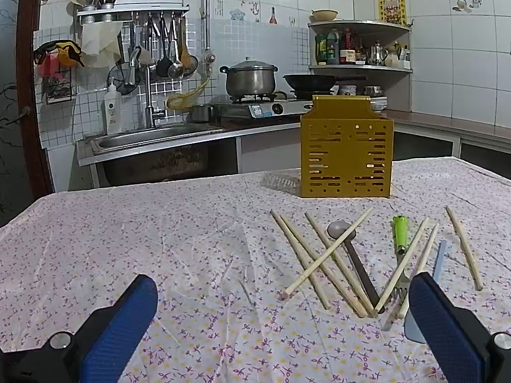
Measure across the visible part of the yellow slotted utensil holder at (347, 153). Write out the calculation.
Actual span ≈ 15.2 cm
Edge pixels: (300, 146), (393, 146)
Span in pixels = 393 − 300 = 93 px
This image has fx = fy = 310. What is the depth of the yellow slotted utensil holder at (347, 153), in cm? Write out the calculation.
Depth = focal length × actual span / span in pixels = 310 × 15.2 / 93 = 50.7 cm
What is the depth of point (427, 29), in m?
1.763
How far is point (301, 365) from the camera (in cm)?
19.1
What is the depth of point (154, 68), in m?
1.321
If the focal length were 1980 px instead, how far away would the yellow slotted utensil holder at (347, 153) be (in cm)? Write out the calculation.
Depth = focal length × actual span / span in pixels = 1980 × 15.2 / 93 = 323.6 cm
